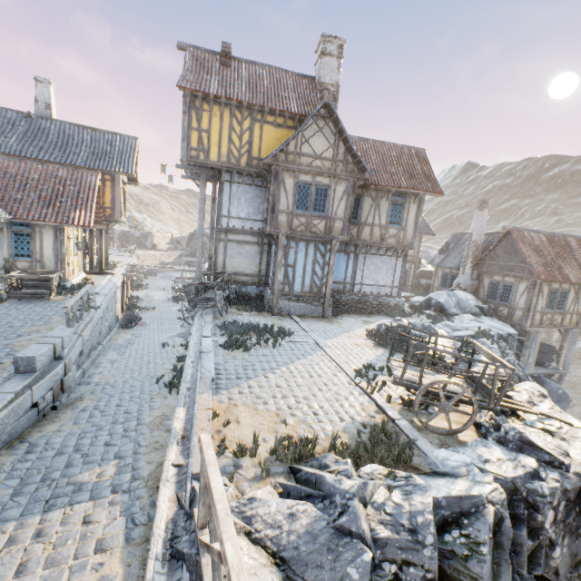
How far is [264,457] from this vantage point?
485 centimetres

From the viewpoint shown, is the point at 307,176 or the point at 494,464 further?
the point at 307,176

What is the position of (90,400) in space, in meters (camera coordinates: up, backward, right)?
(-2.87, -7.56, -5.21)

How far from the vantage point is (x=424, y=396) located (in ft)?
24.7

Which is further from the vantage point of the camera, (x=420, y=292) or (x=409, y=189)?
(x=420, y=292)

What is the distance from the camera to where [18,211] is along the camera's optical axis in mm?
13586

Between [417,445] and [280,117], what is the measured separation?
15116 mm

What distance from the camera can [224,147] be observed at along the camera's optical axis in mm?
14258

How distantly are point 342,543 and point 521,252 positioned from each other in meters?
20.5

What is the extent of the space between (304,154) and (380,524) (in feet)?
44.2

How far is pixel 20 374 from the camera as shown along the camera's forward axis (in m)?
6.34

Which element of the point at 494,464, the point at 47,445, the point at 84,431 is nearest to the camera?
the point at 494,464

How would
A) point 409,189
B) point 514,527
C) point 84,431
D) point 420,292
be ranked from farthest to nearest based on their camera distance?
1. point 420,292
2. point 409,189
3. point 84,431
4. point 514,527

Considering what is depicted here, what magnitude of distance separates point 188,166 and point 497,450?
15.9 m

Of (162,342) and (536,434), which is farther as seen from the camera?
(162,342)

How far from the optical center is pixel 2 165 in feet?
47.2

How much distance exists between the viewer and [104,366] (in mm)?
10820

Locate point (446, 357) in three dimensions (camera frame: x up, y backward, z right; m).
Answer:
(-2.36, -10.26, 5.50)

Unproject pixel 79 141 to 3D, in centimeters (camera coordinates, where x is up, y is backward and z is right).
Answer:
(986, -1917, -1393)

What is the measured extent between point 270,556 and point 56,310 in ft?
40.6

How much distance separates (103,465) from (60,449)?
3.74 ft

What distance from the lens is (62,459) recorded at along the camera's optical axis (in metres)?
4.99

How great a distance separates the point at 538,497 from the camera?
4508mm
